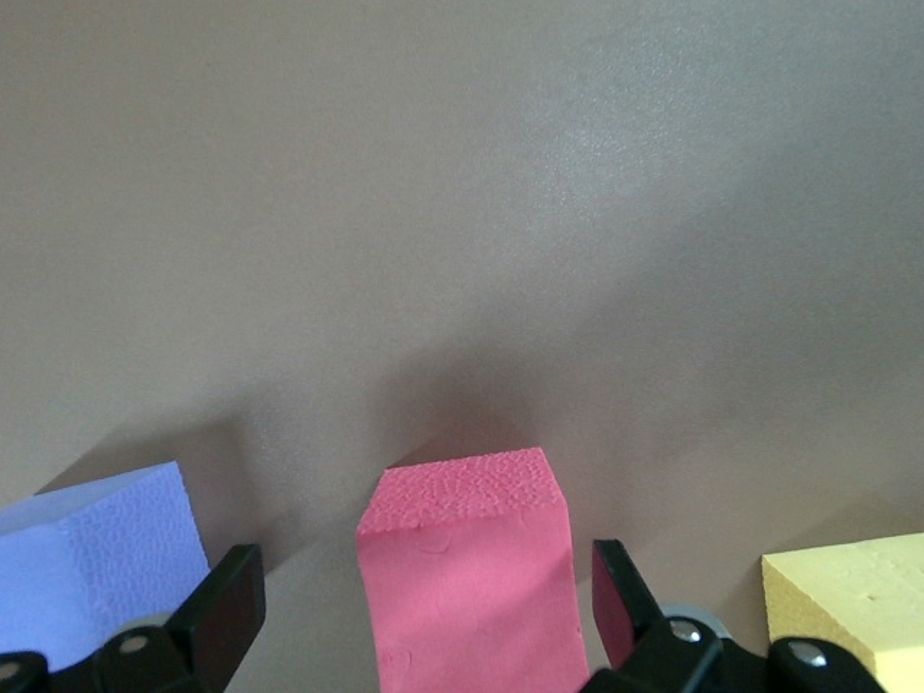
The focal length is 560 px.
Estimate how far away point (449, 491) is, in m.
0.175
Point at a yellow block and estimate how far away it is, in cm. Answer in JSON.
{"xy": [855, 595], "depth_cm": 18.0}
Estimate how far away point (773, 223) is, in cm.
19.8
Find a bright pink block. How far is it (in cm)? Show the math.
Location: (464, 540)
Endpoints: (367, 593), (572, 567)
Apparent size = √((572 − 367)² + (593 − 567)²) = 207 px
Real size ≈ 5.7 cm
Depth = focal length × real size ÷ apparent size = 560 × 5.7 ÷ 207 = 15.4 cm
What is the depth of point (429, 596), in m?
0.153
